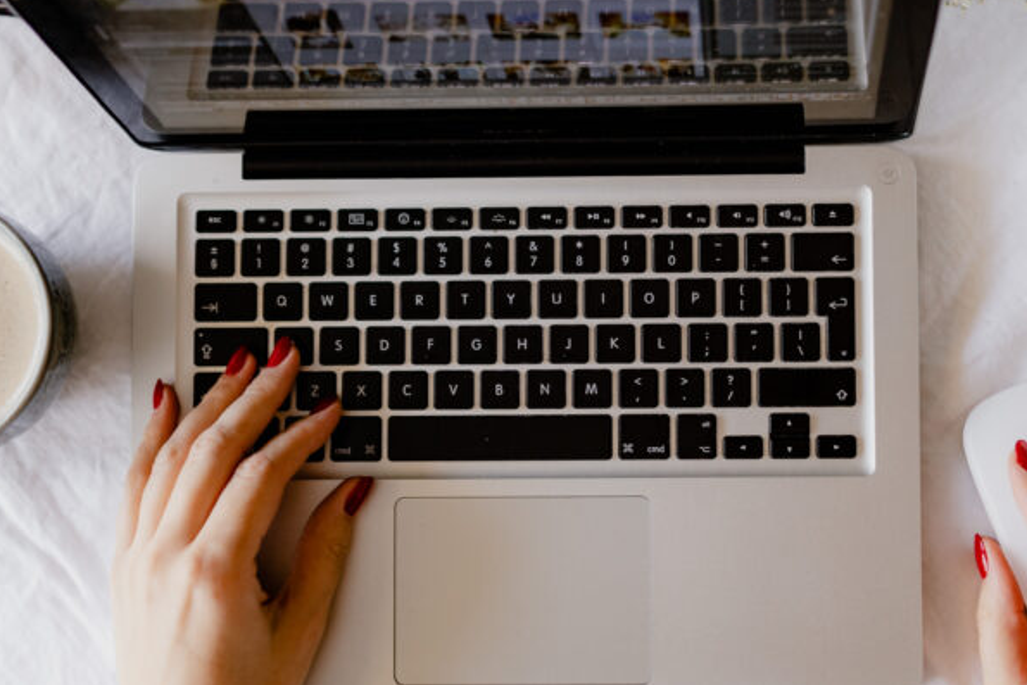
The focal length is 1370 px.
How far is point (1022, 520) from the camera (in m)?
0.554
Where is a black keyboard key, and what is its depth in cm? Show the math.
Pixel: (501, 439)
Opposite edges: (390, 439), (610, 439)
Span in the image = 610 - 390 = 220 px
Real span ≈ 8.8 cm
Distance = focal length · real span / span in the image = 1370 · 8.8 / 220 = 54.8 cm
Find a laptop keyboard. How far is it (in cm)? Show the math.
Pixel: (548, 328)
Opposite edges: (187, 307), (856, 349)
Span in the image = √((856 - 187)² + (349 - 307)²) = 670 px
Real span ≈ 27.0 cm
Distance = focal length · real span / span in the image = 1370 · 27.0 / 670 = 55.2 cm
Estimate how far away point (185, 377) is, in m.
0.564
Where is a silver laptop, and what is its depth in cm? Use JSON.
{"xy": [539, 242], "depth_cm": 55.7}
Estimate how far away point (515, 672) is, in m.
0.552
